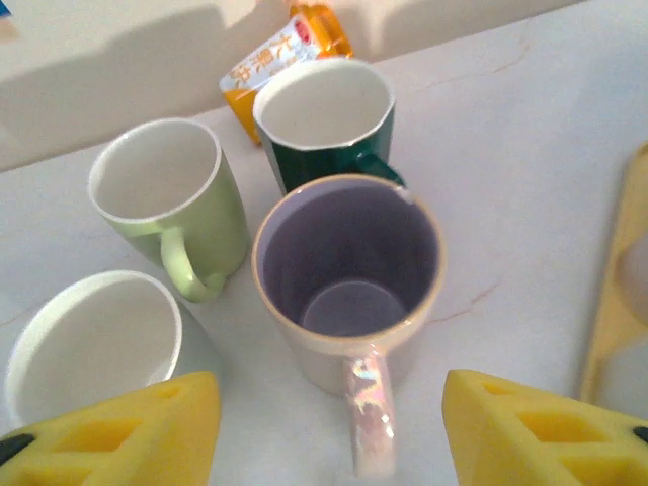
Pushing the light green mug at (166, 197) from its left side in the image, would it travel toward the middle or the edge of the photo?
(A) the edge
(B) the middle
B
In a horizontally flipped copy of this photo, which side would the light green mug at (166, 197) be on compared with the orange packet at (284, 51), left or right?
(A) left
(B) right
B
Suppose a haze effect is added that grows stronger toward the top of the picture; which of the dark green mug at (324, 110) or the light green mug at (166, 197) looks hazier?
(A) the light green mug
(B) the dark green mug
B
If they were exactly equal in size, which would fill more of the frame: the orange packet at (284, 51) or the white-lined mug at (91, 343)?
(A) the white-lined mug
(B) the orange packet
A
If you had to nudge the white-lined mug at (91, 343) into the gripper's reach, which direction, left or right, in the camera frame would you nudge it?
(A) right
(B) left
A
